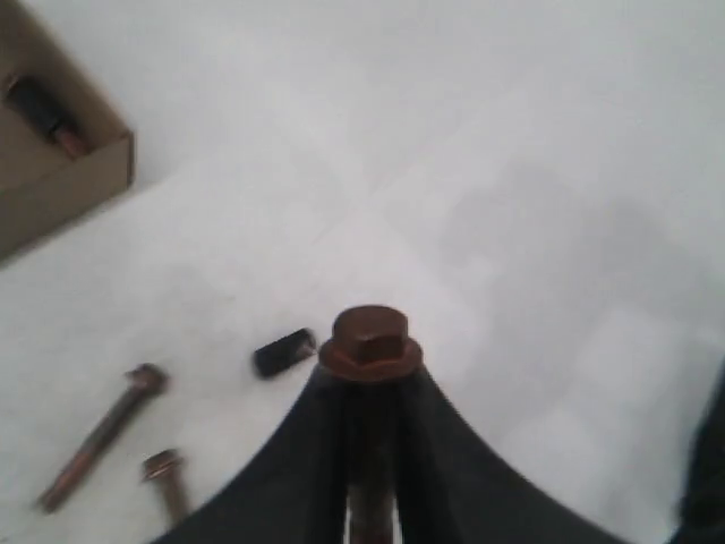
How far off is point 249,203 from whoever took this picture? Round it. approximately 39 cm
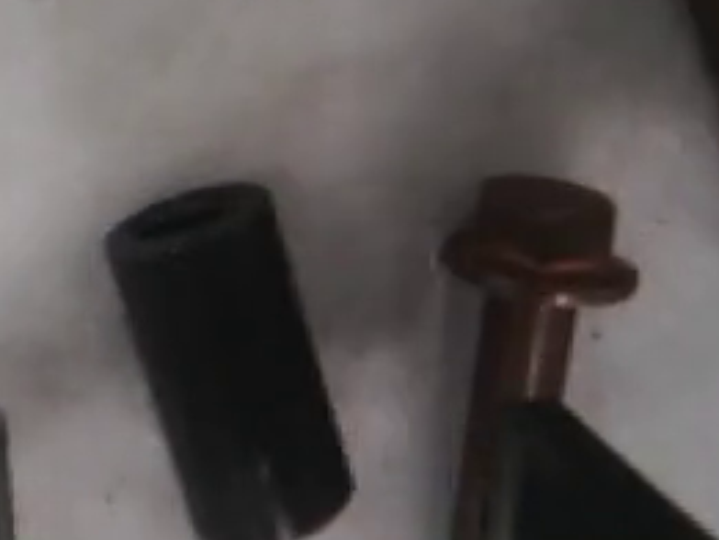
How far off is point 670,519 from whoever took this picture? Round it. approximately 10 cm
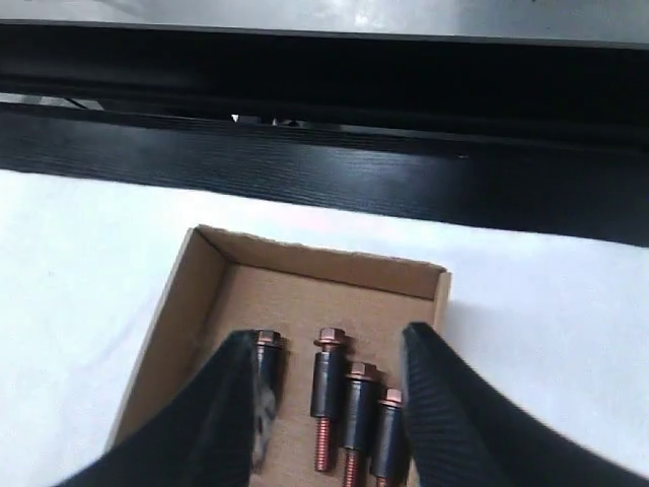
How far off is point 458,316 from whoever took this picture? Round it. approximately 28 cm
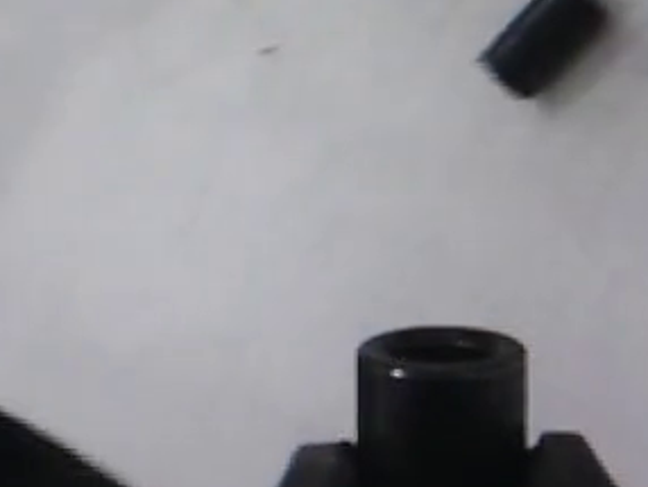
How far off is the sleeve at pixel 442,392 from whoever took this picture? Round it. approximately 10 cm
